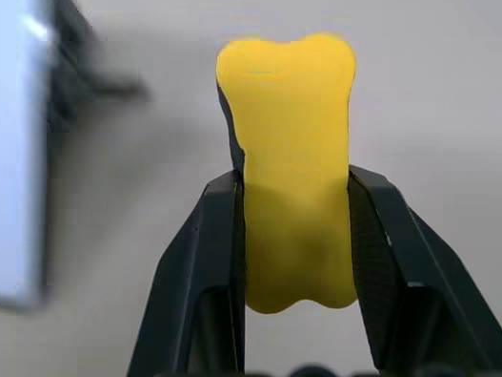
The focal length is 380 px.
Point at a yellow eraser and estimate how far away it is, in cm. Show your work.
Position in the image: (286, 91)
Opposite edges: (284, 43), (302, 299)
Apparent size = sqrt((302 - 284)^2 + (299 - 43)^2) = 257 px
Actual size: about 6.2 cm
Distance = focal length * actual size / apparent size = 380 * 6.2 / 257 = 9.2 cm
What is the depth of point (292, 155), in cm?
8.8
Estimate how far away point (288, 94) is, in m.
0.091
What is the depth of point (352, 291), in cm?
9.0
